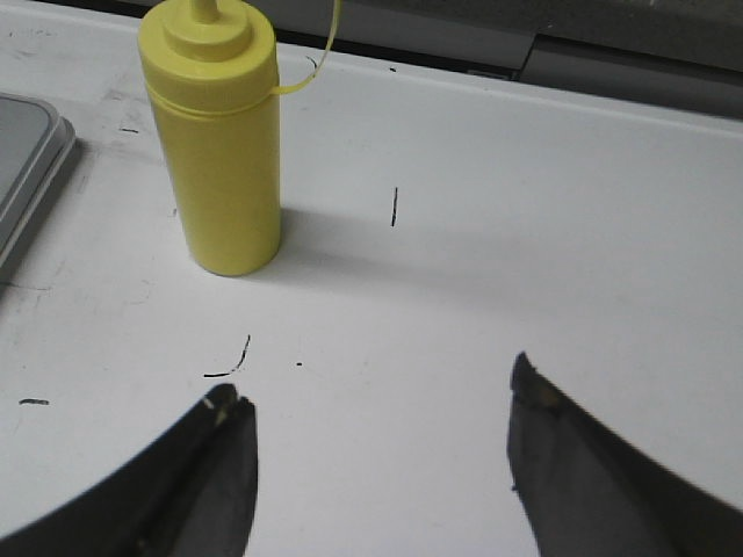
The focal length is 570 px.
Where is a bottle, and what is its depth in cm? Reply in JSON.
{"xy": [207, 51], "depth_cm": 24.6}
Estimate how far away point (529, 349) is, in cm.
38.2
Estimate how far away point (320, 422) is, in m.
0.338
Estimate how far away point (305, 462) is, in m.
0.324
